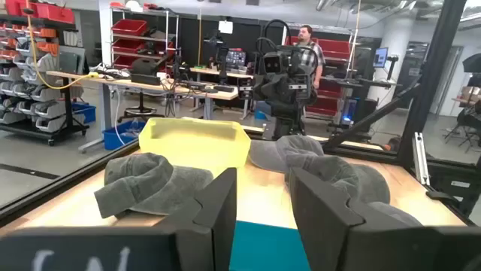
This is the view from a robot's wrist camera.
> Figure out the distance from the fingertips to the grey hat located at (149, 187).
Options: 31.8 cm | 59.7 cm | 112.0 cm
31.8 cm
